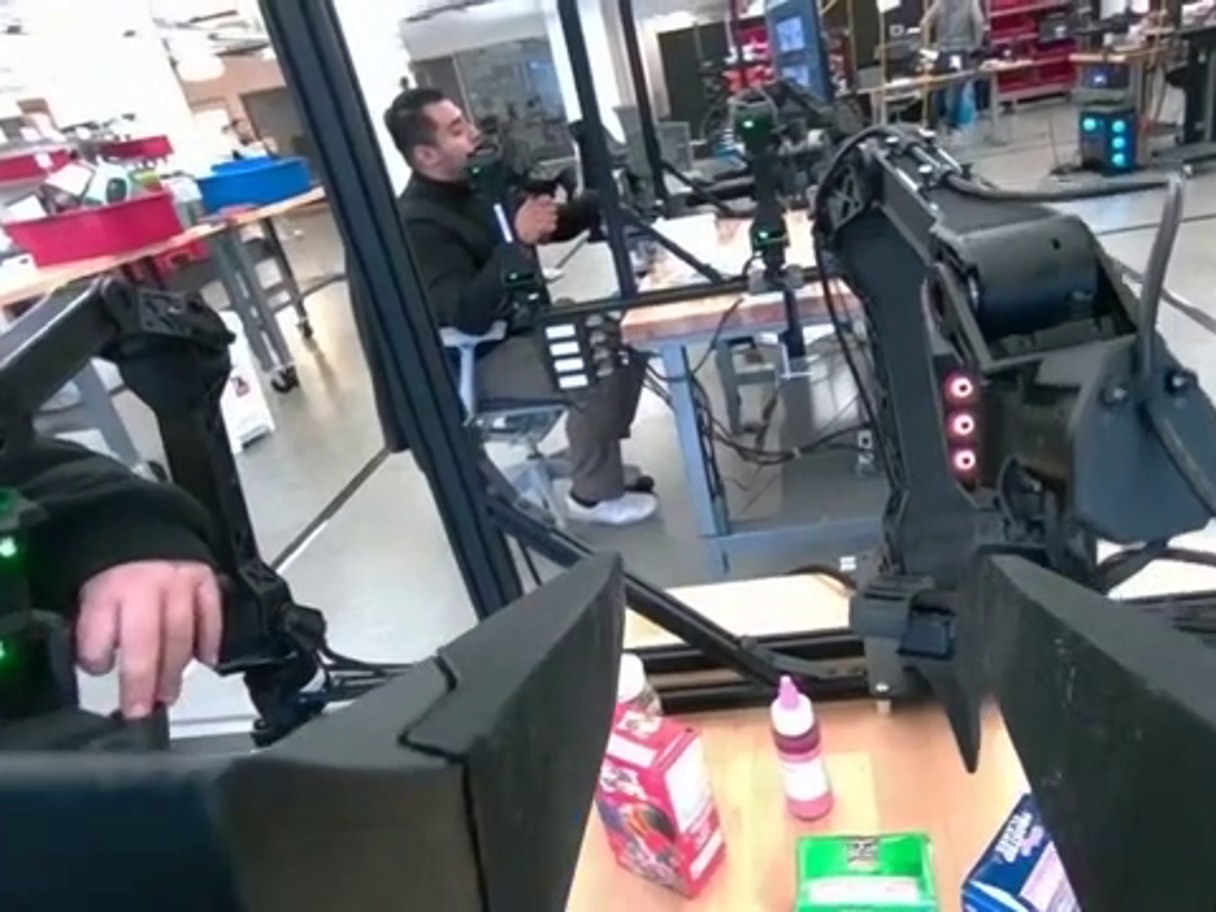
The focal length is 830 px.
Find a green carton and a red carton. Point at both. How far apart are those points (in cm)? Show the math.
Green carton: pixel (865, 872), depth ~ 42.1 cm
Red carton: pixel (654, 799), depth ~ 52.7 cm
Difference in the image plane ~ 11.8 cm
Depth difference = 52.7 - 42.1 = 10.6 cm
Straight-line distance = sqrt(difference in the image plane**2 + depth difference**2) = sqrt(11.8**2 + 10.6**2) = 15.9 cm
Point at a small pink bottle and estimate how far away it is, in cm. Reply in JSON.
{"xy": [796, 733], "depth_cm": 56.9}
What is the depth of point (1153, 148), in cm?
596.9
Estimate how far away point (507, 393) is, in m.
2.434
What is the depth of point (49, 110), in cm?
412.2
